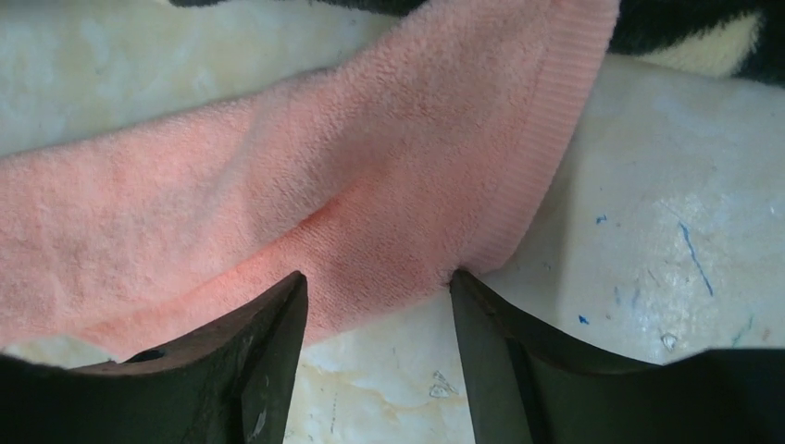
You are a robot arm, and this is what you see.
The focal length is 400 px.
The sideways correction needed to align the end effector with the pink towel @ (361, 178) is 0.8cm left.
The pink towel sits 15.5cm from the camera.
